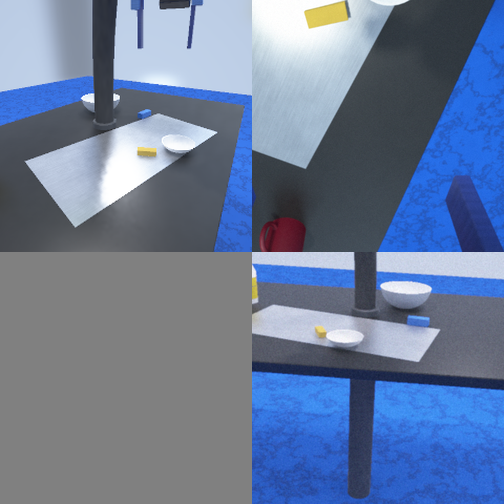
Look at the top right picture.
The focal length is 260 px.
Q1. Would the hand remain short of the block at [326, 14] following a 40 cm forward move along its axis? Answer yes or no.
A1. no

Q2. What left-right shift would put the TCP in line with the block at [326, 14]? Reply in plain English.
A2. From here, 3 cm left.

